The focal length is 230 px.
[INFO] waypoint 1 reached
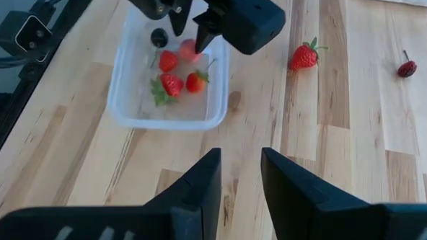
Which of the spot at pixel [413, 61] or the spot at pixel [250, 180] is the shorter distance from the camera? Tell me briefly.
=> That would be the spot at pixel [250, 180].
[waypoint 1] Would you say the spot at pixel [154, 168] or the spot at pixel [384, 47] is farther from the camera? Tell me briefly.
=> It's the spot at pixel [384, 47].
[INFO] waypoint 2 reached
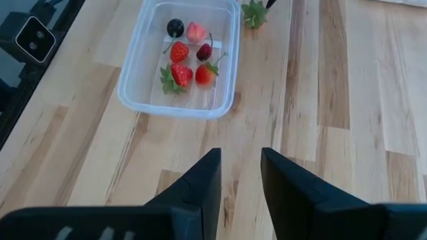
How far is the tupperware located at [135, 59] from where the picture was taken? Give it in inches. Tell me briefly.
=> The camera is 11.9 in from the tupperware located at [135, 59].
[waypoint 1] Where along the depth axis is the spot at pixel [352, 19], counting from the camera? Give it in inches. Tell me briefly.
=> I'd say 13.7 in.
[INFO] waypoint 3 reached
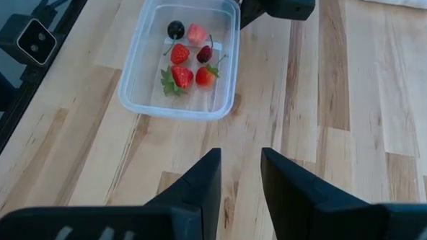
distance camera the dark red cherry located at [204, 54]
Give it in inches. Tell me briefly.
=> It's 12.0 in away.
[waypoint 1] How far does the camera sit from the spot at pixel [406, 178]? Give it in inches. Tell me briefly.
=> Approximately 10.8 in.
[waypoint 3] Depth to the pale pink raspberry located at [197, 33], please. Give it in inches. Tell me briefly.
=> The depth is 12.5 in.
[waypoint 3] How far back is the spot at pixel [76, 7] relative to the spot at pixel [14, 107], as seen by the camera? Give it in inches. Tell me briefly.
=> by 2.4 in
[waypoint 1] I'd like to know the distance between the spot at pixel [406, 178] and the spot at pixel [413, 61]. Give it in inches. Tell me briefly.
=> ~6.3 in
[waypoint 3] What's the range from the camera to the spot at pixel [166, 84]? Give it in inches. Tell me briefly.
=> Depth: 12.0 in.
